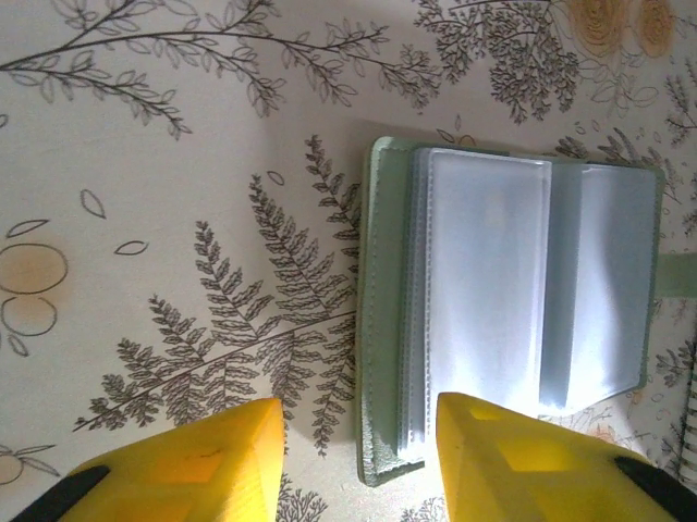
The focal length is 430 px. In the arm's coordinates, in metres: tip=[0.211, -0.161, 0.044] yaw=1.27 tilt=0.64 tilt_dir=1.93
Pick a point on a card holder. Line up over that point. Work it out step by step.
Card holder: at (512, 303)
Spot straight below the gripper: (303, 374)
Offset right in the picture ≈ 0.070 m
Offset up in the picture ≈ 0.015 m
Picture right, in the arm's axes = (cos(yaw), sin(yaw)) = (cos(1.27), sin(1.27)) = (0.296, 0.955)
Picture up, in the arm's axes = (-sin(yaw), cos(yaw)) = (-0.955, 0.296)
Move = offset right × picture right + offset up × picture up = 0.070 × (0.296, 0.955) + 0.015 × (-0.955, 0.296) = (0.006, 0.071) m
Target = tip + move = (0.211, -0.161) + (0.006, 0.071) = (0.217, -0.090) m
Distance to move = √(0.006² + 0.071²) = 0.071 m
Lined up before moving (within 0.02 m)? 0.071 ≥ 0.02, so no
